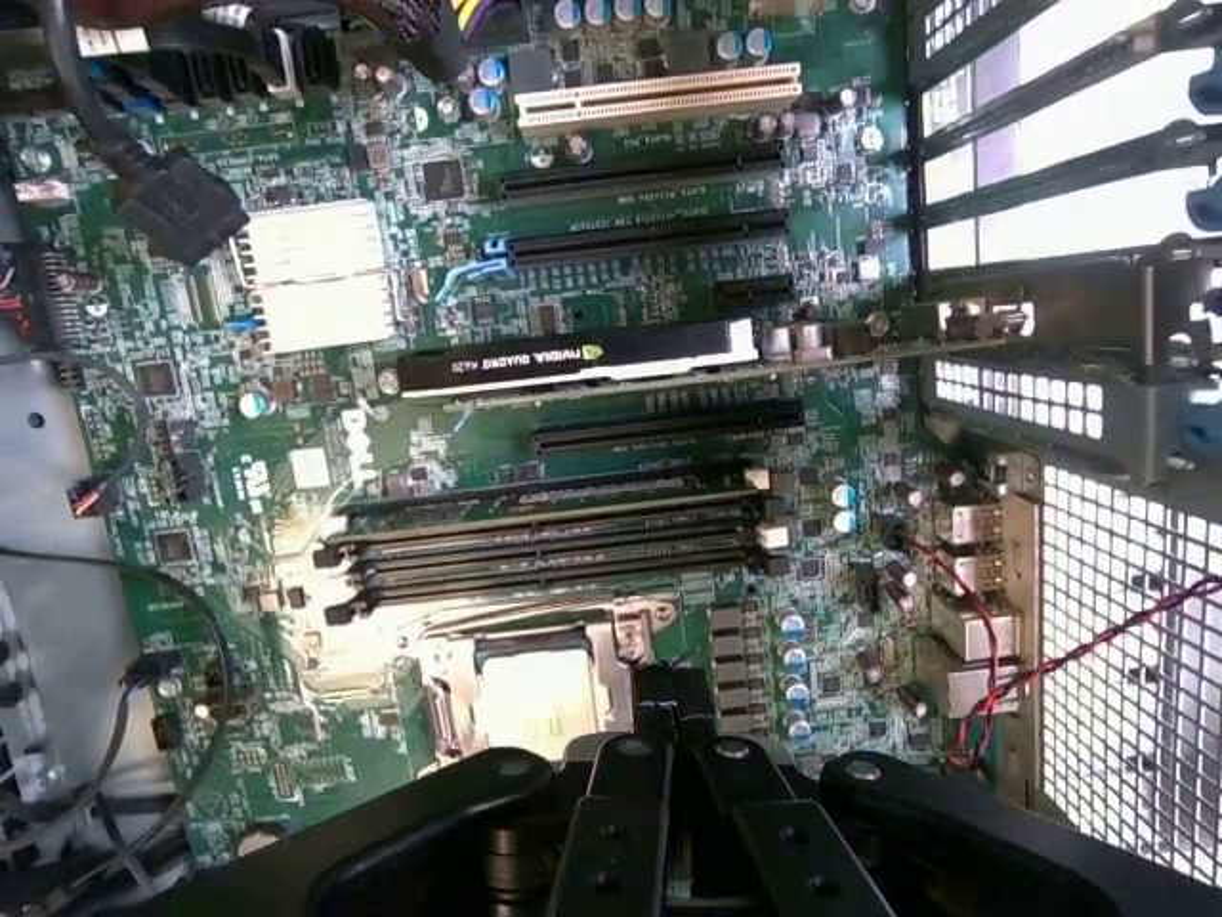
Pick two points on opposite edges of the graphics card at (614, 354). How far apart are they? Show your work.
Real span ≈ 9.0 cm
Opposite edges: (396, 373), (755, 342)
Span in pixels = √((755 - 396)² + (373 - 342)²) = 360 px
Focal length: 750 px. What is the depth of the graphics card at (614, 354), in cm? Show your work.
Depth = focal length × real span / span in pixels = 750 × 9.0 / 360 = 18.8 cm
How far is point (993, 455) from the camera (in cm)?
24.0
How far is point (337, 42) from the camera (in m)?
0.23
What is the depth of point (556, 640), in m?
0.27
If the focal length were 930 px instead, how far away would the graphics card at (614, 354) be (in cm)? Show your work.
Depth = focal length × real span / span in pixels = 930 × 9.0 / 360 = 23.2 cm
